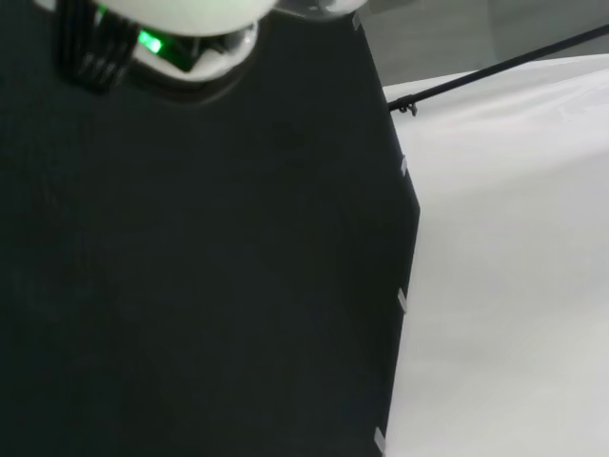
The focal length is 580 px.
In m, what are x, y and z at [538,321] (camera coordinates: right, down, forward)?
(0.338, 0.135, 0.859)

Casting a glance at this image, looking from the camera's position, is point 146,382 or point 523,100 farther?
point 523,100

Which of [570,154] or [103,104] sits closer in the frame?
[103,104]

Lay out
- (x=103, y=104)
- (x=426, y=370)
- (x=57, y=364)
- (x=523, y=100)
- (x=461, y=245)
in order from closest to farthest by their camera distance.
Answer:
1. (x=57, y=364)
2. (x=103, y=104)
3. (x=426, y=370)
4. (x=461, y=245)
5. (x=523, y=100)

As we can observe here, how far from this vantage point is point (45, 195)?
0.34 metres

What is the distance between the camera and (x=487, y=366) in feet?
2.76

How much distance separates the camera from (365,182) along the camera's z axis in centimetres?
87.3

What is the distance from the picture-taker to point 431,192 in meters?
1.17

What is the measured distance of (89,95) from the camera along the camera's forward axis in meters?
0.38

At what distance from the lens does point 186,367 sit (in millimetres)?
443

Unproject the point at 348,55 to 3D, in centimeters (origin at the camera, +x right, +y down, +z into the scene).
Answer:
(6.2, -25.8, 86.6)

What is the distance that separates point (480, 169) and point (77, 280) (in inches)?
37.46

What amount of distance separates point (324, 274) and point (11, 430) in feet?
1.40

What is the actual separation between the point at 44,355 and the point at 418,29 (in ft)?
5.64

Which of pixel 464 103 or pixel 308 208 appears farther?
pixel 464 103

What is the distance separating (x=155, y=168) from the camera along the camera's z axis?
0.43 meters

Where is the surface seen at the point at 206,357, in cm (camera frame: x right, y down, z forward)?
(-8.0, 10.3, 46.6)

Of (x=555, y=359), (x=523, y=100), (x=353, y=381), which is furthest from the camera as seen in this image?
(x=523, y=100)

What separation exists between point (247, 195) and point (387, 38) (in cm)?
145.8

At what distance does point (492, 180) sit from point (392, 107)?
0.931 feet

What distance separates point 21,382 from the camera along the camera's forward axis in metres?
0.32

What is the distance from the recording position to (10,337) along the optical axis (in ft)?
1.03

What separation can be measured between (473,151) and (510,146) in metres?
0.07
